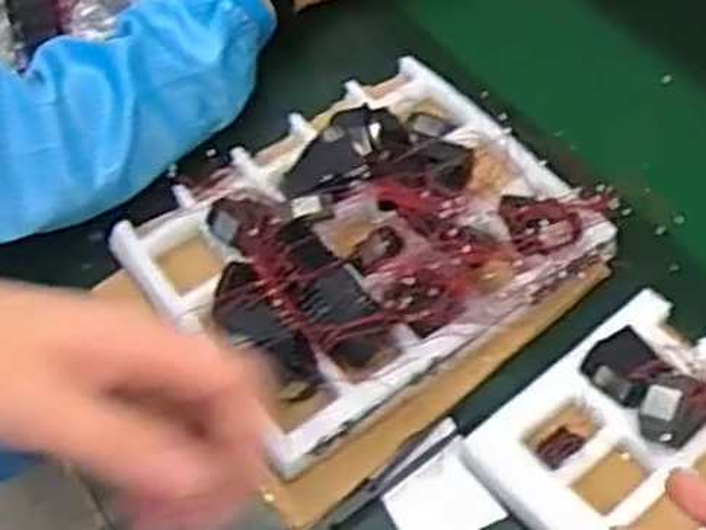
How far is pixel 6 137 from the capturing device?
0.575 meters

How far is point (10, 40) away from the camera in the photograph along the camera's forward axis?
0.751 metres

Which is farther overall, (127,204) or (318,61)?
(318,61)

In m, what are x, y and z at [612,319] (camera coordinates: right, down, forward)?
(0.148, 0.031, 0.554)

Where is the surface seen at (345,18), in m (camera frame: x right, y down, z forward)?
(-0.006, -0.192, 0.748)

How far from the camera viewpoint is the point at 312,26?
0.739 meters

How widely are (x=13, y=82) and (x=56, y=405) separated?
0.334m

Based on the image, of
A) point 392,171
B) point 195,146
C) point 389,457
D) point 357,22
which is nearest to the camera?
point 389,457

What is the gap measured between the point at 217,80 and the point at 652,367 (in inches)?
13.31

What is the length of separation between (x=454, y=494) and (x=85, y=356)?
0.969 ft

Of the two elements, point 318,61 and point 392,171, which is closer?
point 392,171

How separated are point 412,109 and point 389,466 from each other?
262 mm

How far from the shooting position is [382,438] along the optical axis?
0.548 meters

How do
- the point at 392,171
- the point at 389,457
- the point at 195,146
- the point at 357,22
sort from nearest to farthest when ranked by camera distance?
the point at 389,457 → the point at 392,171 → the point at 195,146 → the point at 357,22

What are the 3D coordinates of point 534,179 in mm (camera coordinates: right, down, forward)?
(118, -55, 627)

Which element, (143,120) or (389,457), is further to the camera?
(143,120)

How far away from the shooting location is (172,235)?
60.9cm

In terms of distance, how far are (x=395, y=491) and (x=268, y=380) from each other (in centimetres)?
9.2

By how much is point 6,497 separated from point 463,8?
89.1cm

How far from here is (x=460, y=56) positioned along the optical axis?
751 mm

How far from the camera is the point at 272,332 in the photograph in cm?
54.1

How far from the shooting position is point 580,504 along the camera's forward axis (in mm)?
510

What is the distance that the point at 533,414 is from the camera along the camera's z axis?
535mm
